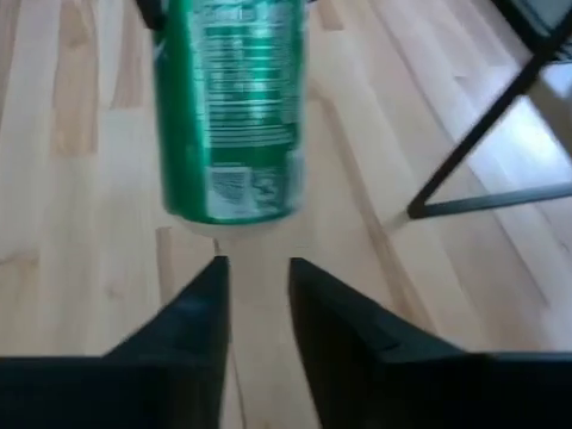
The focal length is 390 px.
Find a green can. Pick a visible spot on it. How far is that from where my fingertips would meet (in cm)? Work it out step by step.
Where the fingertips would meet: pixel (268, 277), depth ≈ 10.9 cm
Green can: pixel (229, 42), depth ≈ 14.0 cm
Forward = object depth - fingertip depth = 14.0 - 10.9 = 3.1 cm
Right of the fingertips ≈ -1.1 cm
Down from the fingertips ≈ -8.0 cm
Straight-line distance = sqrt(forward^2 + right^2 + down^2) = sqrt(3.1^2 + (-1.1)^2 + (-8.0)^2) = 8.6 cm
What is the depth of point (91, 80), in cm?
37.8
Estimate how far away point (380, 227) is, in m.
0.31
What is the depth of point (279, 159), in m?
0.16
